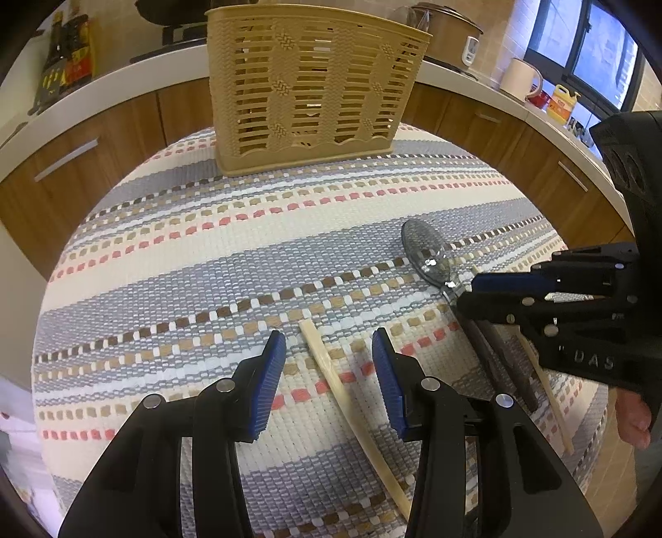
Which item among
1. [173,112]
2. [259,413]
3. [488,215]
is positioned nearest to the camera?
[259,413]

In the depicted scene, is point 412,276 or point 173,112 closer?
point 412,276

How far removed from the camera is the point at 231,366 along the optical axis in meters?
0.120

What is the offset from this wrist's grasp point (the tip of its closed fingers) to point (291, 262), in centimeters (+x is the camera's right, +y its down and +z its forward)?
(-2.5, -4.3, 3.0)

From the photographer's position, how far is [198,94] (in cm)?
26.0

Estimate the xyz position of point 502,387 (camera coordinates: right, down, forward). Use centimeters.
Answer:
(11.4, 7.5, 12.9)

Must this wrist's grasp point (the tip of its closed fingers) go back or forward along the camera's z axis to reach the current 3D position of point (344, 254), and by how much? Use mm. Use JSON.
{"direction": "forward", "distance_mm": 39}

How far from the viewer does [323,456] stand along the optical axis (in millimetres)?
102

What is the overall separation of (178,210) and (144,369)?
0.123 metres

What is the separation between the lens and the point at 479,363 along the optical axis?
0.456ft

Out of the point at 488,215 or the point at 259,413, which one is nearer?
the point at 259,413

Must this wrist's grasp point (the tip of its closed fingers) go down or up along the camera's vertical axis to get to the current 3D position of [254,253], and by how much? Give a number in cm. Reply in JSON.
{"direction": "up", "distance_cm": 4.9}

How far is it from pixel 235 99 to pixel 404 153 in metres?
0.197

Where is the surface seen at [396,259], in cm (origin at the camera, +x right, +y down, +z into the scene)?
(4.6, -1.1, 17.4)

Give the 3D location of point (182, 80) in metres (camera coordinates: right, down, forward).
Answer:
(-0.198, -0.261, 0.220)

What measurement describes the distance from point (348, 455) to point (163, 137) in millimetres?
440

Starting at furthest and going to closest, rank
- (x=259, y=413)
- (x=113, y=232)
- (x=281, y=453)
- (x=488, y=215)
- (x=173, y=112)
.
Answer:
(x=173, y=112)
(x=488, y=215)
(x=113, y=232)
(x=281, y=453)
(x=259, y=413)

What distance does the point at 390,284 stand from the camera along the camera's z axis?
16.2 cm

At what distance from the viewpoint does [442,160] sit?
0.274 m

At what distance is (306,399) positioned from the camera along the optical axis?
4.61 inches

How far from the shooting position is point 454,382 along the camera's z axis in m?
0.131

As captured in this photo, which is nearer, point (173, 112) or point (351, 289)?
point (351, 289)

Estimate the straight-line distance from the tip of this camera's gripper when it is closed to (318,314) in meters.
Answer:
0.019

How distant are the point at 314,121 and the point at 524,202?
0.982 feet

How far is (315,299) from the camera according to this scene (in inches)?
5.86

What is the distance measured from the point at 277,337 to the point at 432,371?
9.1 centimetres

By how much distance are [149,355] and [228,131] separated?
167 millimetres
